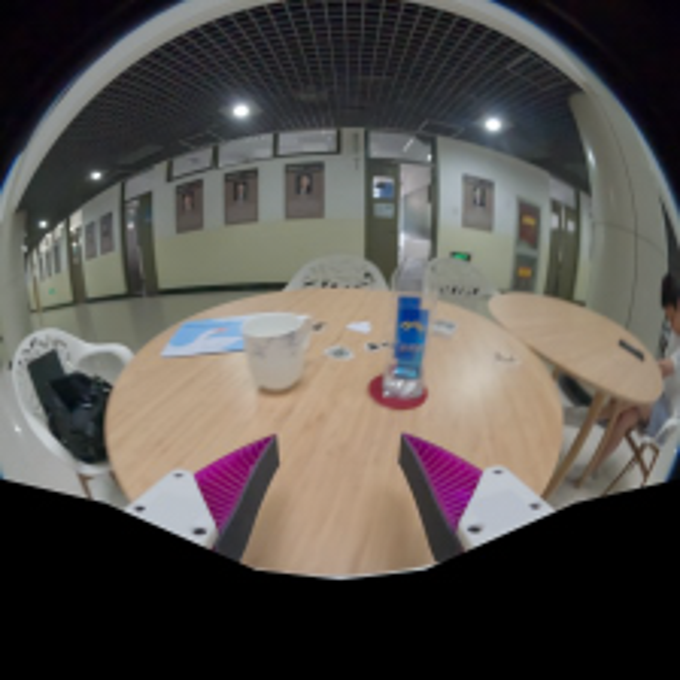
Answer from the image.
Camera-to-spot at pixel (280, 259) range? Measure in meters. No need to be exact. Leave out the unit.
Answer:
3.9
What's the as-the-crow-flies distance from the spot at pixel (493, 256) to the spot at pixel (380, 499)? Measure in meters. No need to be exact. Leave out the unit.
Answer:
4.7
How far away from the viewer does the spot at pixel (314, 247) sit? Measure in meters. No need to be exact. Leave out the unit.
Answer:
3.9
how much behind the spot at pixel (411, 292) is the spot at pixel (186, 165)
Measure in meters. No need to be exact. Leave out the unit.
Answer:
2.7
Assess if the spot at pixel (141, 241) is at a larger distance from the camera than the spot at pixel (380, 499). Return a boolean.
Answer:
true
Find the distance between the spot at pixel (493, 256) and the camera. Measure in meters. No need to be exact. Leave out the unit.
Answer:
3.8
